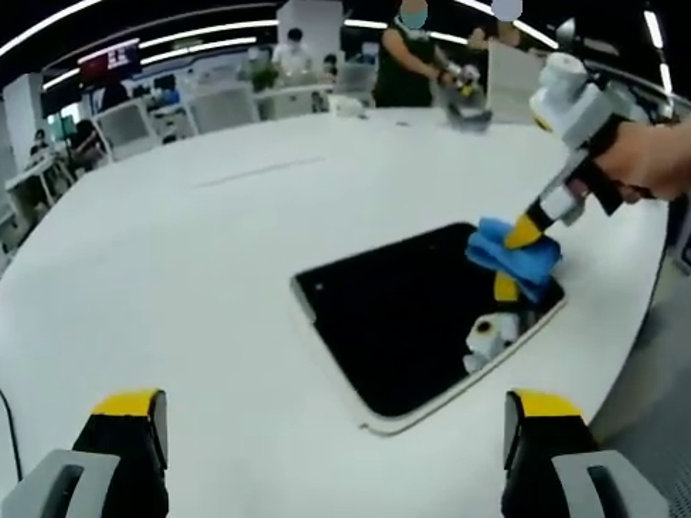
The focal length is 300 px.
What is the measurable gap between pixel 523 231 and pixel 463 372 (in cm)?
15.5

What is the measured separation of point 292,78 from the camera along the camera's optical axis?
3.278 metres

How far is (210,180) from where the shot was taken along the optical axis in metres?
0.517

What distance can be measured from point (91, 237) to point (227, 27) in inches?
225.69

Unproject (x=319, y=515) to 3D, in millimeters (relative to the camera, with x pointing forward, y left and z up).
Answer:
(114, 11, -134)

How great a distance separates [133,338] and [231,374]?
0.351ft

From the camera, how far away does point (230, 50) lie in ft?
13.859

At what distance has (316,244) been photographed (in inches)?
12.76

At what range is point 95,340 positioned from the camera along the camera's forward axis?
0.201 m

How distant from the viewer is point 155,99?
4120 mm

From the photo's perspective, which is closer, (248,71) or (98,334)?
(98,334)

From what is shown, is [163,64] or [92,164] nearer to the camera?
[92,164]

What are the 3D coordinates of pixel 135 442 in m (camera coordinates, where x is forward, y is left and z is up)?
(0.061, 0.062, -0.055)

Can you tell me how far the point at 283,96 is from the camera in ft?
8.464

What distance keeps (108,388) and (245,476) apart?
13.5 cm

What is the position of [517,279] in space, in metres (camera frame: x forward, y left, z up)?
(0.260, -0.168, -0.020)

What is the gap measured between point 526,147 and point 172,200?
93.7cm

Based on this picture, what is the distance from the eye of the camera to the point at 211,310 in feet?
0.790

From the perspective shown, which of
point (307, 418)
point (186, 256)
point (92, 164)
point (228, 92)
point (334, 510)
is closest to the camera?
point (334, 510)

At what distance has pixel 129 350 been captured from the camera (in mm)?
198

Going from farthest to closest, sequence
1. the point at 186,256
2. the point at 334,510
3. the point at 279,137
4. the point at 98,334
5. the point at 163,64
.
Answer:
the point at 163,64 > the point at 279,137 > the point at 186,256 > the point at 98,334 > the point at 334,510

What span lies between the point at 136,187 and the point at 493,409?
2.388ft

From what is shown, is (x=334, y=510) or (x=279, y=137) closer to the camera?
(x=334, y=510)
